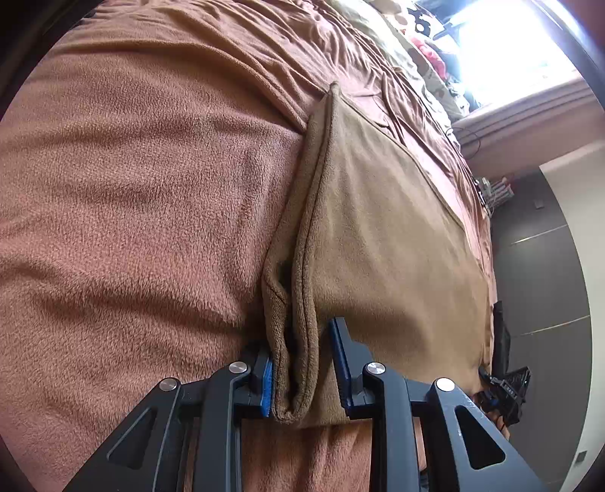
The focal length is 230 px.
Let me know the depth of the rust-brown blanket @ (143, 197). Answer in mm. 85 millimeters
